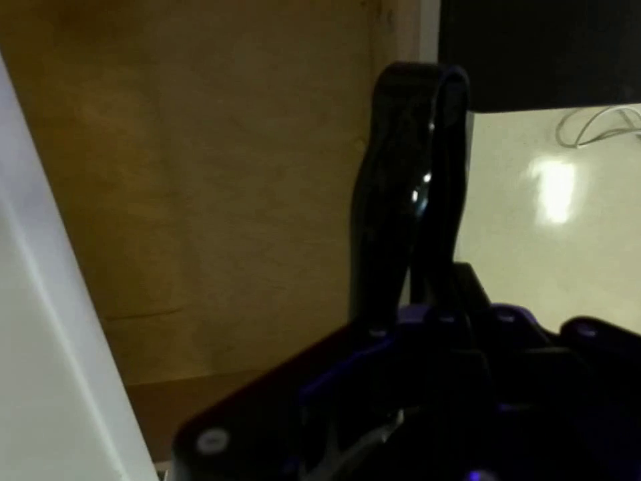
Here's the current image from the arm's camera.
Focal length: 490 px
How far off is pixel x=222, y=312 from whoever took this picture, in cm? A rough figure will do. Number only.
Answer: 46
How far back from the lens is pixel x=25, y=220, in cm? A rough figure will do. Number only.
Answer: 23
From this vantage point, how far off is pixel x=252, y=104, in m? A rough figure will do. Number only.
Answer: 0.37
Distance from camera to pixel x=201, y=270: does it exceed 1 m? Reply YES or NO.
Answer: NO
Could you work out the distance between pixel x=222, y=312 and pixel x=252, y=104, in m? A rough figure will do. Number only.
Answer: 0.19
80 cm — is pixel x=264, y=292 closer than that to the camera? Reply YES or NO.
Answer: YES
